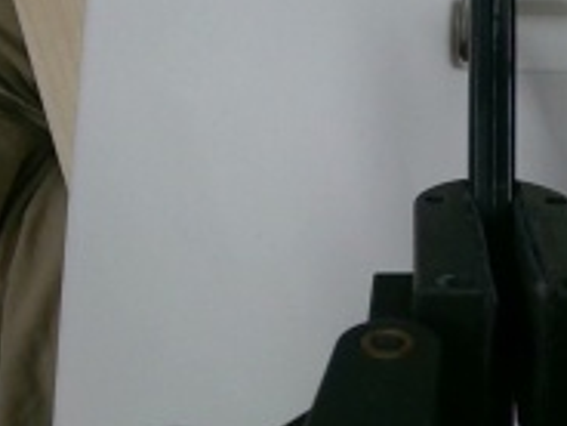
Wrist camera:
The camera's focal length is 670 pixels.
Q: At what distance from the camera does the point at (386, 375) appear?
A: ~6.6 centimetres
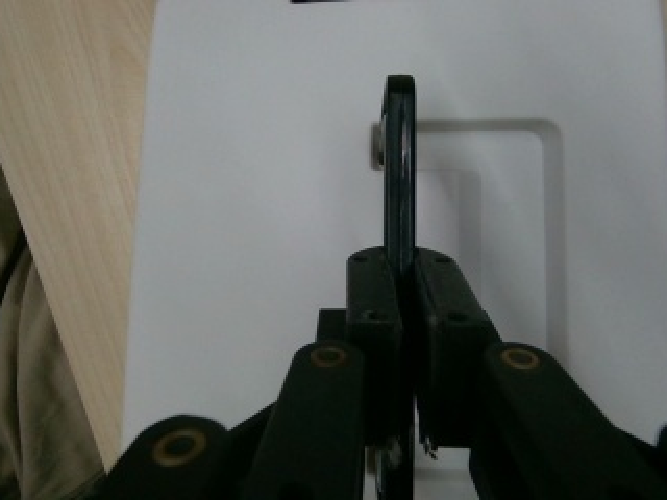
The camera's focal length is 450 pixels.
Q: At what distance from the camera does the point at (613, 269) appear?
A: ~13.5 centimetres
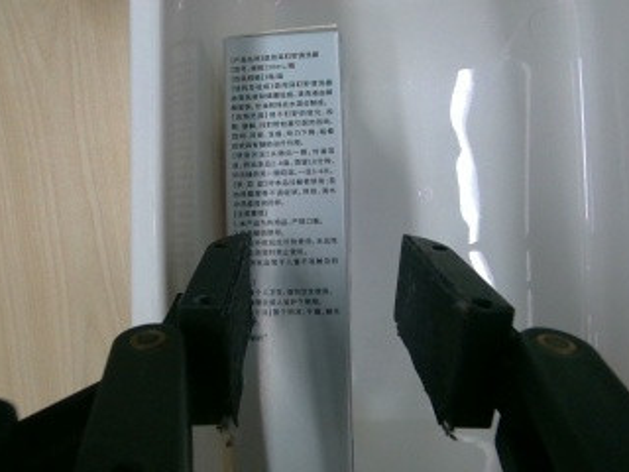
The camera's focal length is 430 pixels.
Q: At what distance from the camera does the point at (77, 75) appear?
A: ~21.9 centimetres
